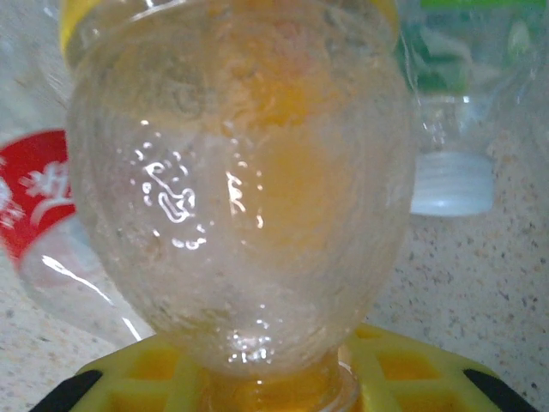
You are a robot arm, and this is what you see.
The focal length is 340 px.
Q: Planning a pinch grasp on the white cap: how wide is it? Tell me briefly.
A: The white cap measures 3.0 cm across.
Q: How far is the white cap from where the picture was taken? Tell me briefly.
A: The camera is separated from the white cap by 12.0 cm.
